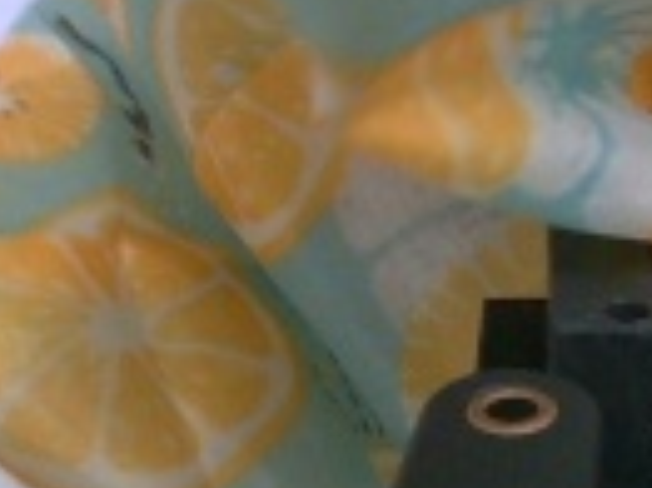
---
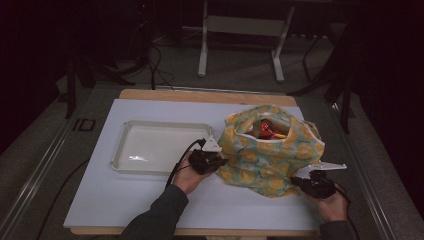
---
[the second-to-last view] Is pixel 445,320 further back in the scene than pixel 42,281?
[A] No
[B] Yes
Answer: A
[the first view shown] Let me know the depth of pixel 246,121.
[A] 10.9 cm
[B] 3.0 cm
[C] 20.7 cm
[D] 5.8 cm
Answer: A
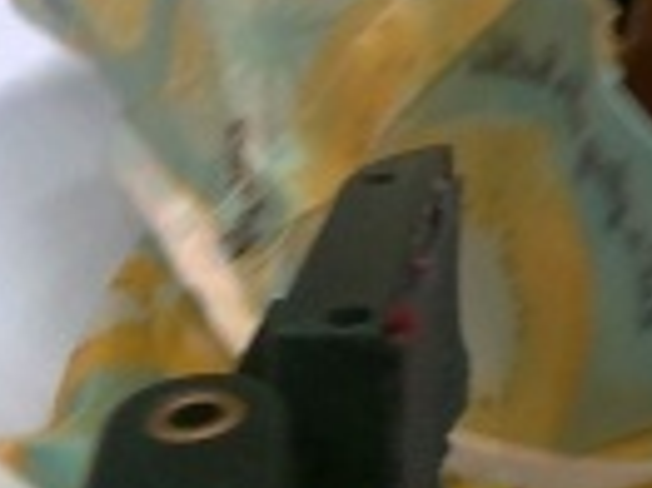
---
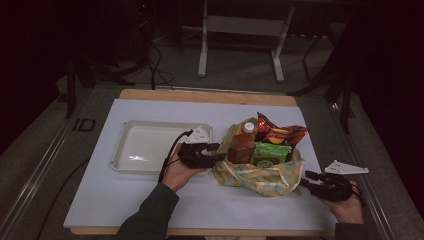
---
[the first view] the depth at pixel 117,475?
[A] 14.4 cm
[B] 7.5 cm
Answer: A
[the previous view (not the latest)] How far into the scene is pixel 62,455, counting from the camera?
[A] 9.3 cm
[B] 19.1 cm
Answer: B
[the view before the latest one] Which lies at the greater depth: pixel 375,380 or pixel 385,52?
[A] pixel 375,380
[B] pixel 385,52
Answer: B
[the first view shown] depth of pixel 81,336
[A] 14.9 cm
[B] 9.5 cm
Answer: A
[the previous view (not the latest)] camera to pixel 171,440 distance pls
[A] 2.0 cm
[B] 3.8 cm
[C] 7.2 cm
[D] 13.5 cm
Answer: C
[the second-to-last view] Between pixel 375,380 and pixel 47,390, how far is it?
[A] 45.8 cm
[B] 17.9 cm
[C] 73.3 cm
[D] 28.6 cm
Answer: B
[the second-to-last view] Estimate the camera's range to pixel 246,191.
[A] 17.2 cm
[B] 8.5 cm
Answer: A
